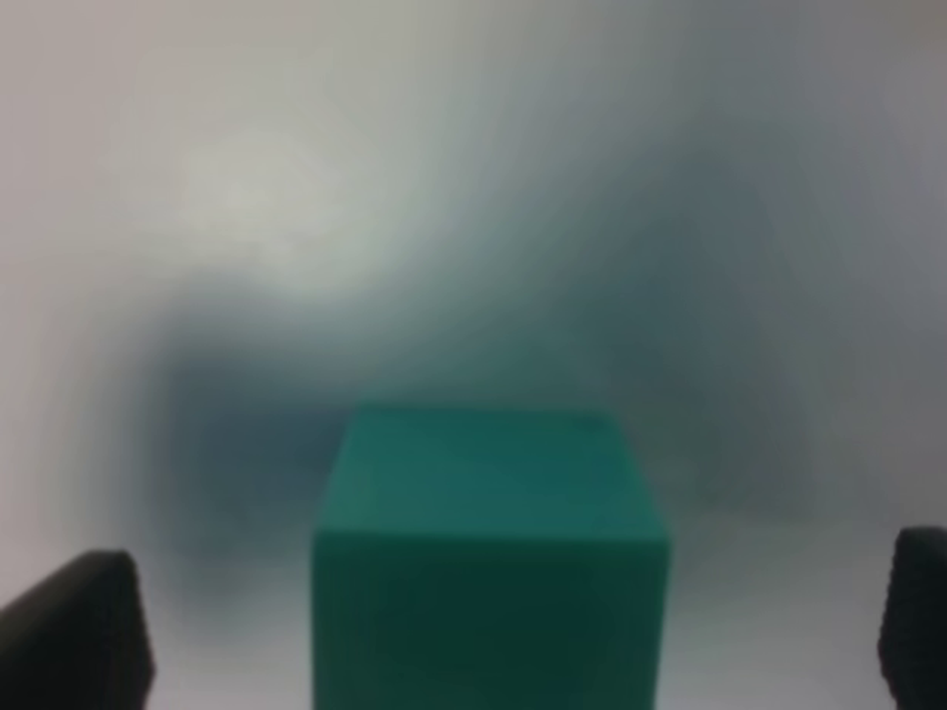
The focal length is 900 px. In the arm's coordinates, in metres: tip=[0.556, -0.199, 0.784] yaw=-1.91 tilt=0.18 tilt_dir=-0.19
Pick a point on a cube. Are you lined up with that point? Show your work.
Cube: at (489, 549)
Spot straight below the gripper: (495, 580)
Error right in the image ~ -0.001 m
Error up in the image ~ 0.010 m
Image right, in the arm's axes = (cos(yaw), sin(yaw)) = (cos(-1.91), sin(-1.91)) = (-0.333, -0.943)
Image up, in the arm's axes = (-sin(yaw), cos(yaw)) = (0.943, -0.333)
Move = error right * image right + error up * image up = -0.001 * (-0.333, -0.943) + 0.010 * (0.943, -0.333) = (0.010, -0.002) m
Target = tip + move = (0.556, -0.199) + (0.010, -0.002) = (0.566, -0.201) m
Length of the move = sqrt(0.010**2 + (-0.002)**2) = 0.010 m
Lined up (within 0.02 m)? 0.010 < 0.02, so yes
